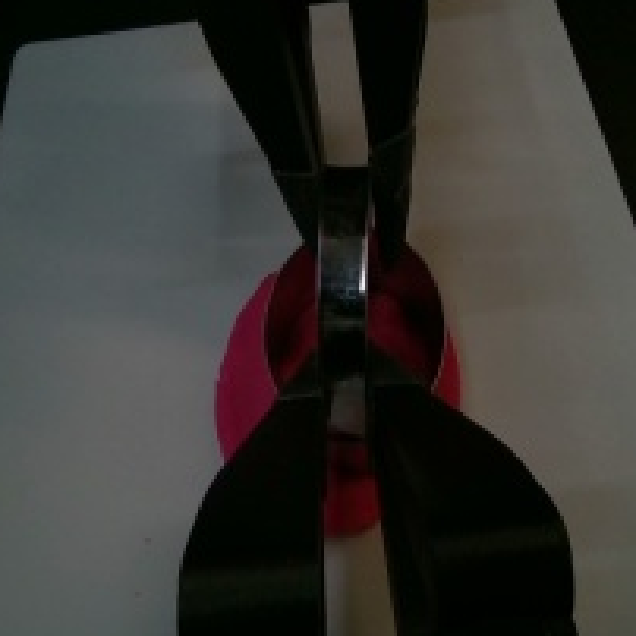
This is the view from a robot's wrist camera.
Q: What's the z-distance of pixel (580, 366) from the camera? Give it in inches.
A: 6.3 in
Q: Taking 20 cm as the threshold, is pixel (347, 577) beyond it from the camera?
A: nope
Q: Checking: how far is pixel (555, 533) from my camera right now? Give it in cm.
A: 7.2 cm
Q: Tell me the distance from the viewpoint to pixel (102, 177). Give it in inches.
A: 7.4 in
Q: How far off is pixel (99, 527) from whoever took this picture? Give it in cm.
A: 15.5 cm
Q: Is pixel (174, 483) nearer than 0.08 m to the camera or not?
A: nope
